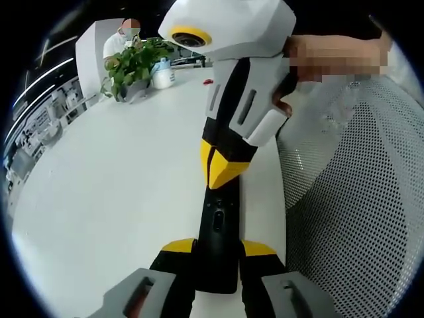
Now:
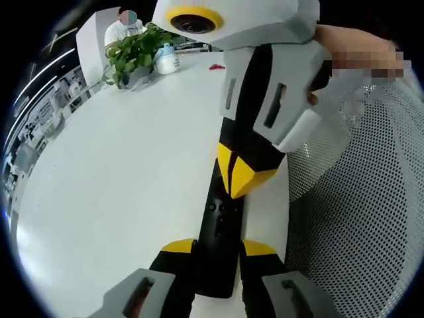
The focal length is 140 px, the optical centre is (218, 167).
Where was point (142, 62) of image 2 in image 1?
[140, 76]
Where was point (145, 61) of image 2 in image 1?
[142, 75]
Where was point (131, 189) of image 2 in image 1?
[130, 194]
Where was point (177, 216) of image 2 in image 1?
[177, 219]
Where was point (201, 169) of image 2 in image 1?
[199, 175]
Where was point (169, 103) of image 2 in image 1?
[166, 116]
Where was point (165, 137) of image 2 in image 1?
[164, 146]
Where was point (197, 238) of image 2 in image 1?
[197, 238]
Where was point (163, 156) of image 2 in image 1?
[161, 164]
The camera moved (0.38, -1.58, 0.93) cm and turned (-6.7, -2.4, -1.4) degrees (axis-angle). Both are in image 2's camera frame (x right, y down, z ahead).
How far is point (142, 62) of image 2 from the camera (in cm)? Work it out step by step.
In image 1: (140, 76)
Lens distortion: too large to triangulate
Depth by eye ≈ 39.9 cm
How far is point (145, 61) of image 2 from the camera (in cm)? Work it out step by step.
In image 1: (142, 75)
Lens distortion: too large to triangulate
Depth by eye ≈ 40.3 cm
